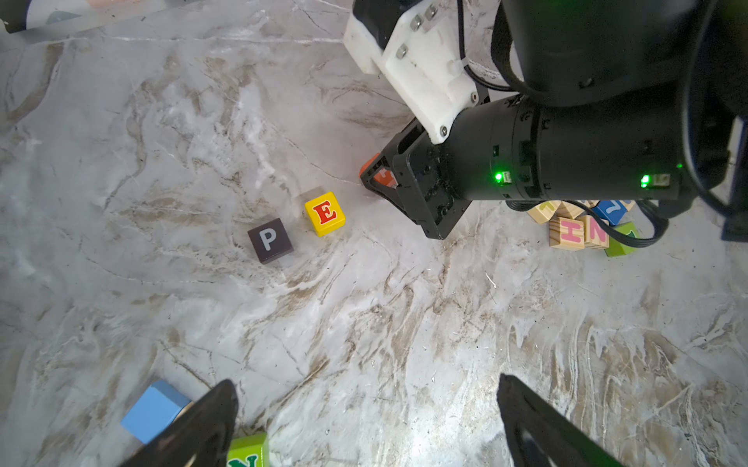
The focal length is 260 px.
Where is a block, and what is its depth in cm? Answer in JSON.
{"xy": [269, 237], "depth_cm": 23.1}
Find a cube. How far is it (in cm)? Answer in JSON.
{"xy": [162, 402], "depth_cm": 19.6}
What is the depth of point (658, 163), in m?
0.100
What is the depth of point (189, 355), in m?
0.217
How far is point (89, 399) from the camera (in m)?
0.201
